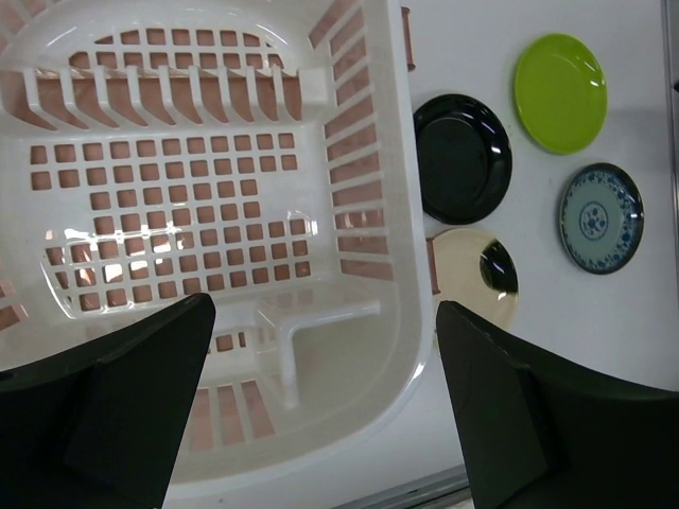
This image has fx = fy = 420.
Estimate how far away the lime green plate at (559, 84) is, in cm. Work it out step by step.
Physical size ≈ 15.0 cm
Edge pixels: (560, 34), (560, 153)
Size in pixels = 153 - 34 = 119 px
Depth = focal length * physical size / size in pixels = 420 * 15.0 / 119 = 52.9 cm
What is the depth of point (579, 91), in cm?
54.9
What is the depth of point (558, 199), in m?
0.548
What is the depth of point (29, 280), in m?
0.341
